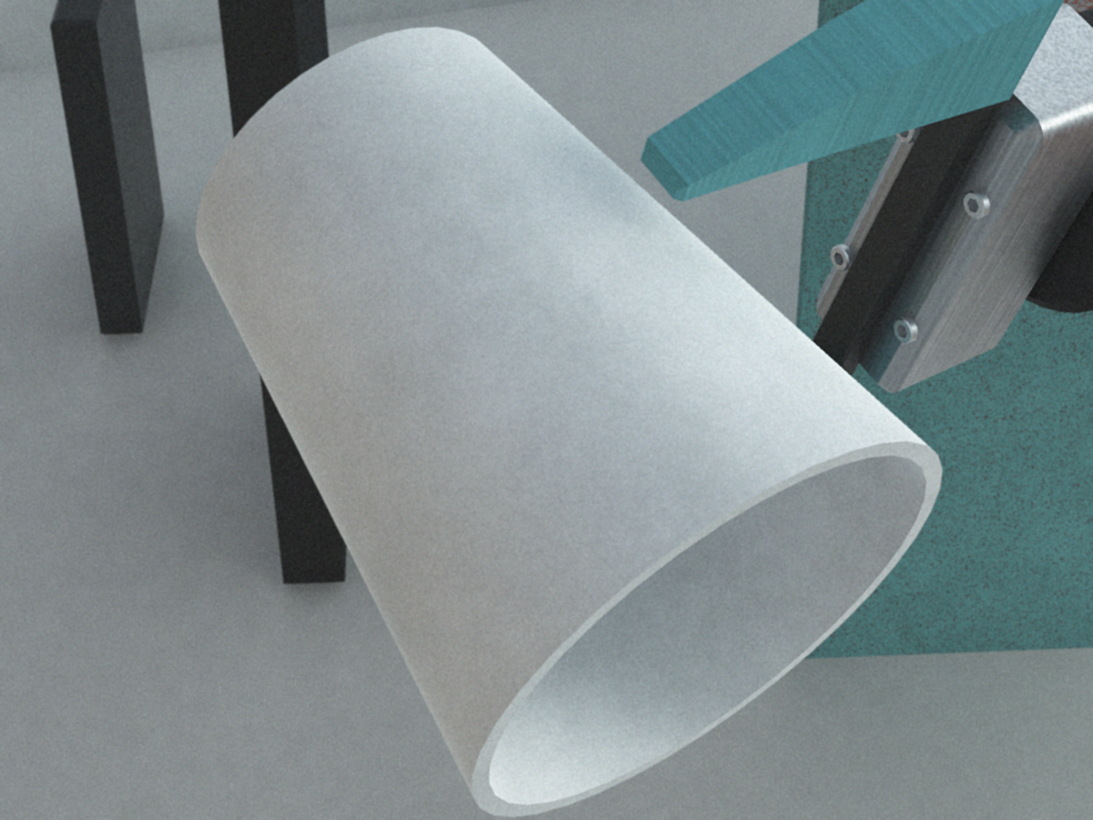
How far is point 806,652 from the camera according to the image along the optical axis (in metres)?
0.36

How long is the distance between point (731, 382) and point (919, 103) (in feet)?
0.21

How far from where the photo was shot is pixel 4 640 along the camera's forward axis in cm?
191.1

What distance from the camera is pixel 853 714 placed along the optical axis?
1826 millimetres

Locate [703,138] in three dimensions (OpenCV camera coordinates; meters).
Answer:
(0.023, -0.040, 0.314)

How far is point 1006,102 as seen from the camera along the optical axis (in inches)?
14.02

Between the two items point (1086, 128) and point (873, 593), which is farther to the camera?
point (873, 593)

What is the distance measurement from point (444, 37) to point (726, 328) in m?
0.07

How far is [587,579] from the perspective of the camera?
11.16 inches

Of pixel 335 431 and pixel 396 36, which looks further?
pixel 396 36

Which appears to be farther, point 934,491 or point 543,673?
point 934,491

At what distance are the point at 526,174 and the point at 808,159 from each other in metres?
0.04

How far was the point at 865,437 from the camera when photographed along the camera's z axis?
0.972ft

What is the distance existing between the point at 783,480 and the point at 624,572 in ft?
0.08

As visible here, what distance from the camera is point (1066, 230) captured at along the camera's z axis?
1.286 feet

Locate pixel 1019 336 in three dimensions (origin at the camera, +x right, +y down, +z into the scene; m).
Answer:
(0.372, -0.058, 1.682)

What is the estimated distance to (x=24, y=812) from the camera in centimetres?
174.7
